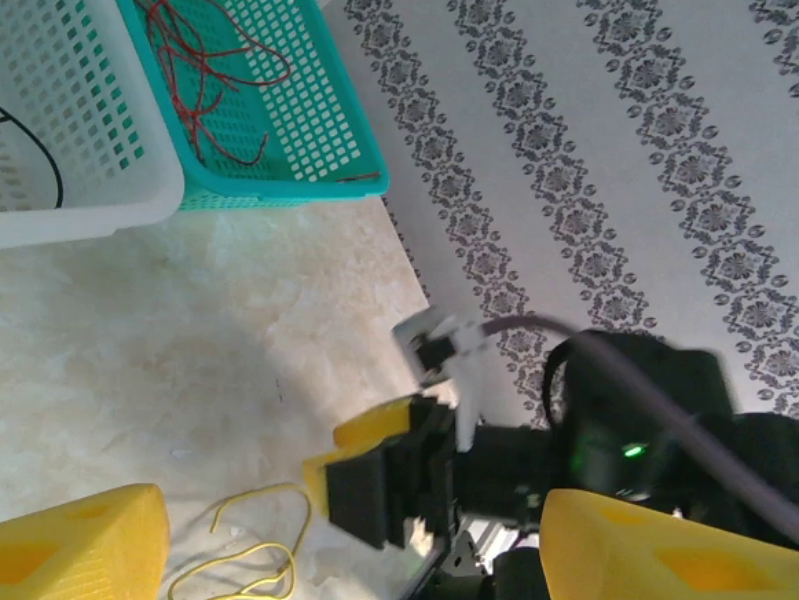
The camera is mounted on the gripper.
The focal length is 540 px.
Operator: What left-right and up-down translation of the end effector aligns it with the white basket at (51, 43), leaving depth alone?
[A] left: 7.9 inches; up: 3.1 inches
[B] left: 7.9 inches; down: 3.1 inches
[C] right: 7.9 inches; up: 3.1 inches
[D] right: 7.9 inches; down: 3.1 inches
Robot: A
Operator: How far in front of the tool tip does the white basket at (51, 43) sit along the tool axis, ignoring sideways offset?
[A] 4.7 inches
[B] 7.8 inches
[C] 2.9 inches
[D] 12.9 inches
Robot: D
